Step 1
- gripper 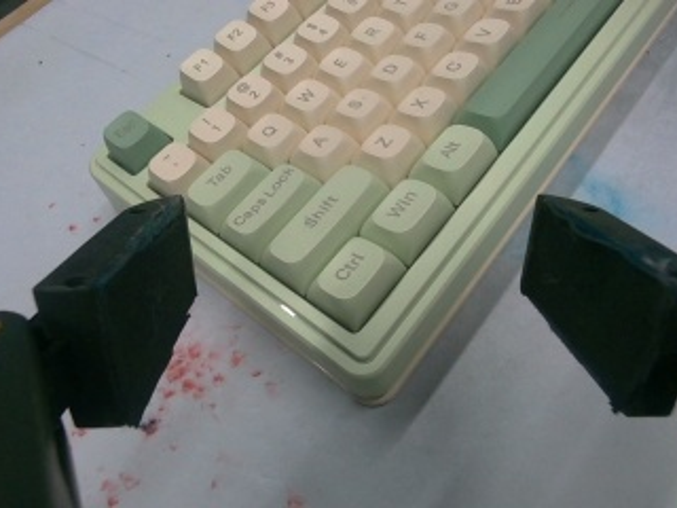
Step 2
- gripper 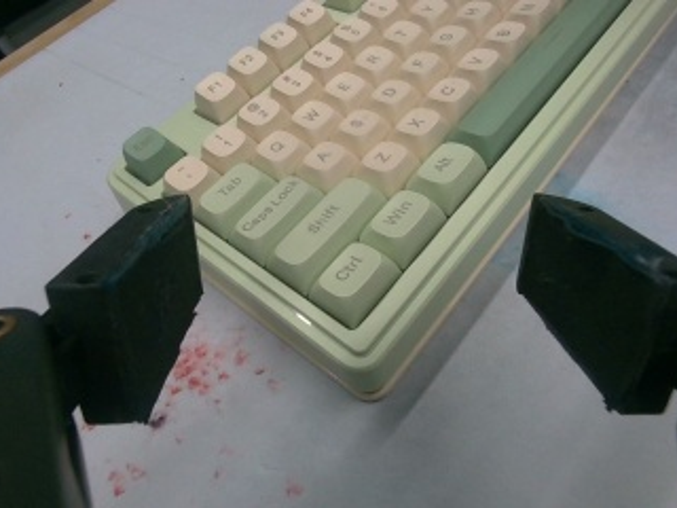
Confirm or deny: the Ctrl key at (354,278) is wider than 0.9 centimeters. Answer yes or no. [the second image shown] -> yes
